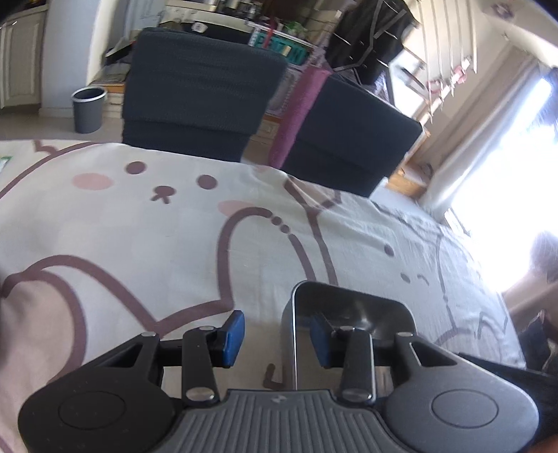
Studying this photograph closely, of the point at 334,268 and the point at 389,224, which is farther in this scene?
the point at 389,224

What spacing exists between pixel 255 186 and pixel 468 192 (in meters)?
3.003

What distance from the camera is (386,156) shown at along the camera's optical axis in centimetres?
87.1

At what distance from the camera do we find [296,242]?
0.293m

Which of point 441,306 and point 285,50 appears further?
point 285,50

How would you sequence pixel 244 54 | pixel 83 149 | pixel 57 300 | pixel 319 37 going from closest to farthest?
pixel 57 300, pixel 83 149, pixel 244 54, pixel 319 37

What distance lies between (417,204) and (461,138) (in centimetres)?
93.6

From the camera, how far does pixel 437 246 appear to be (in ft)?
1.469

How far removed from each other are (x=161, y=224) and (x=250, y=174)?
5.56 inches

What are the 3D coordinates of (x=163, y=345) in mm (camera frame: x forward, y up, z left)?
(83, -43, 43)

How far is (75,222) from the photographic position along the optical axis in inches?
7.75

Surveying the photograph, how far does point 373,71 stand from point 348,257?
1710mm

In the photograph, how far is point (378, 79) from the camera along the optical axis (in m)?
1.598

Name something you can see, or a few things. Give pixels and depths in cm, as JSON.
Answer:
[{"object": "tablecloth", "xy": [137, 227], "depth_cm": 22.3}]

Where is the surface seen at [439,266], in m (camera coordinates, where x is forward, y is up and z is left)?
(0.402, -0.064, -0.283)

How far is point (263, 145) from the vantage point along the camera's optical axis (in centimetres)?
191.9

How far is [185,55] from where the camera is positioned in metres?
0.505

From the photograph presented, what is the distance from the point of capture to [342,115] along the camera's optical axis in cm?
76.7
